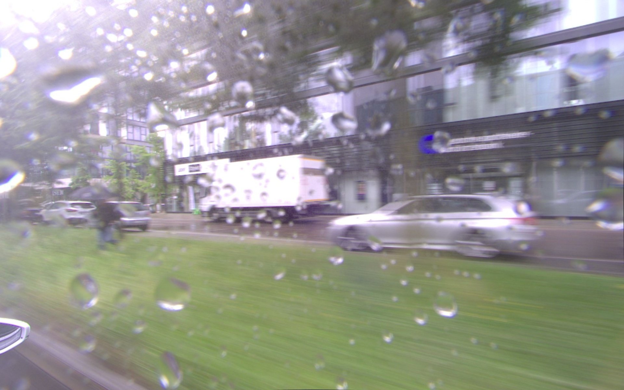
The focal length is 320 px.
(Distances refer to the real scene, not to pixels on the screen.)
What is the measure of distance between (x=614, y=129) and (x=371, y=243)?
13862mm

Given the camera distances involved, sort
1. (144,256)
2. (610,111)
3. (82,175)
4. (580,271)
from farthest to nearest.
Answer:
(82,175)
(610,111)
(144,256)
(580,271)

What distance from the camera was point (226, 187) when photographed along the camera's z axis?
19091 mm

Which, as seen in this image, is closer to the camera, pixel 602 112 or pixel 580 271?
pixel 580 271

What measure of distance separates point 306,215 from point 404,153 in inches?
441

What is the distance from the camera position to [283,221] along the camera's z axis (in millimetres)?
18460

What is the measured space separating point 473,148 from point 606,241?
314 inches

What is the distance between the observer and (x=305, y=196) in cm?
1622

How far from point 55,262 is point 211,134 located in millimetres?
22954

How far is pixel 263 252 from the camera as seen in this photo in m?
7.11

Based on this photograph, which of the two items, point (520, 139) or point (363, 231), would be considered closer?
point (363, 231)

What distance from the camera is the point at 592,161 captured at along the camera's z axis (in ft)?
47.8

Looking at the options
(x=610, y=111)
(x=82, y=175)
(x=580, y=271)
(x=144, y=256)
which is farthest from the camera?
(x=82, y=175)

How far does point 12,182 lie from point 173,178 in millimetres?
14377

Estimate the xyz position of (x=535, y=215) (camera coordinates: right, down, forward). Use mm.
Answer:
(10473, 676, 14995)

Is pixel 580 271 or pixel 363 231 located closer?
pixel 580 271

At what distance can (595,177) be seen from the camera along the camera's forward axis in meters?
14.5

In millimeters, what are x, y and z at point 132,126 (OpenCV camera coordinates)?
(-6033, -2388, 10706)

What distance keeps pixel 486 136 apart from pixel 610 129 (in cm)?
491

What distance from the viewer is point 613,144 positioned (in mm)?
14066

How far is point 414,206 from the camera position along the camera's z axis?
5.59 m

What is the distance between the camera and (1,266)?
607cm

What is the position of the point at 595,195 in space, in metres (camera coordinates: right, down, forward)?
(12.89, -0.23, 14.50)
